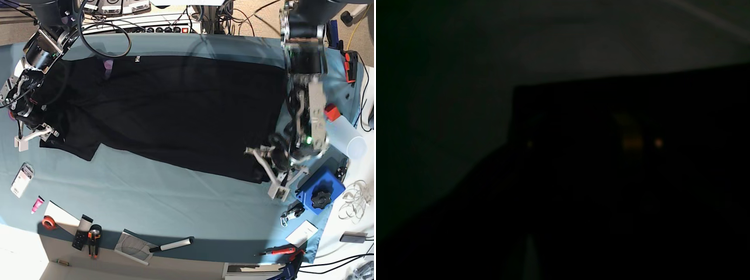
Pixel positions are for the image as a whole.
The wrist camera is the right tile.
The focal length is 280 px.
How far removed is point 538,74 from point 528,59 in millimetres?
13

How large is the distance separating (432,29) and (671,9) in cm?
16.1

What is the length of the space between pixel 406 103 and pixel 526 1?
0.10 metres

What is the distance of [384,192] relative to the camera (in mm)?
168

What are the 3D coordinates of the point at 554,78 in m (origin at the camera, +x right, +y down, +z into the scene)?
(-0.005, -0.039, 0.182)

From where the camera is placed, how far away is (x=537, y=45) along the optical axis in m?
0.19

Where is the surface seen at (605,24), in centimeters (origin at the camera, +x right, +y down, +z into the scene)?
(2.9, -7.9, 19.2)

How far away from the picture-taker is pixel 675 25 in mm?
191

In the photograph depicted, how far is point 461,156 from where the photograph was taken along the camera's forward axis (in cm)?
17.1

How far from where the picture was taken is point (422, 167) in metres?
0.17

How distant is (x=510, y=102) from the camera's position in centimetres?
17.9

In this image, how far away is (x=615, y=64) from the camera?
18.5 cm

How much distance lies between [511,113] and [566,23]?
0.240ft

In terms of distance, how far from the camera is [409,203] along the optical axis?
6.52 inches

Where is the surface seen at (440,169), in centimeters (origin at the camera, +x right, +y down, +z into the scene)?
(-7.1, 1.8, 16.9)

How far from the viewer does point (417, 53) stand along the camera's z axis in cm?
18.9

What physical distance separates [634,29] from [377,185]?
187mm

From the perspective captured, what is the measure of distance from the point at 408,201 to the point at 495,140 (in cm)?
6.0
